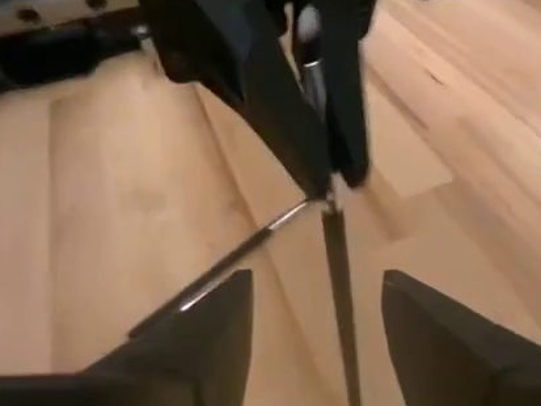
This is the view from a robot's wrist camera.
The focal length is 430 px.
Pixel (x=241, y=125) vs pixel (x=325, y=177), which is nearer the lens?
Pixel (x=325, y=177), it seems.
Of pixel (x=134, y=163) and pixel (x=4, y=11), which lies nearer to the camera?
I'd say pixel (x=4, y=11).
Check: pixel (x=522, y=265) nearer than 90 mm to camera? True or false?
False.
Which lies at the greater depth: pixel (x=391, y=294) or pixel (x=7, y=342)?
Pixel (x=7, y=342) is the more distant one.
